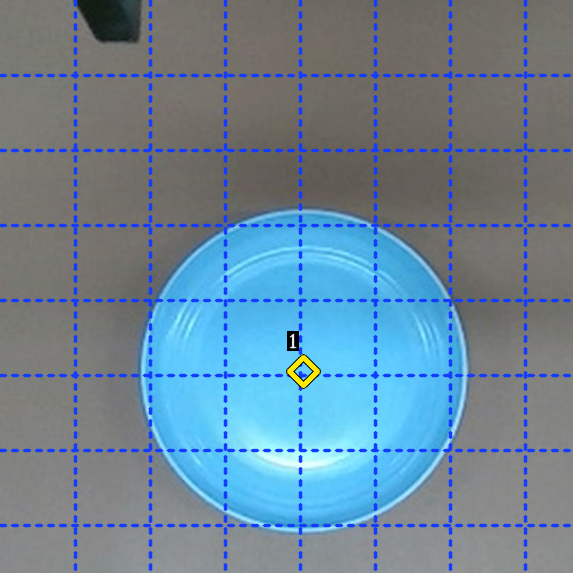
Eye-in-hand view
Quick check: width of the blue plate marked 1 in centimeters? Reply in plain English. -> The physical width of the blue plate marked 1 comes out to 19.8 cm.
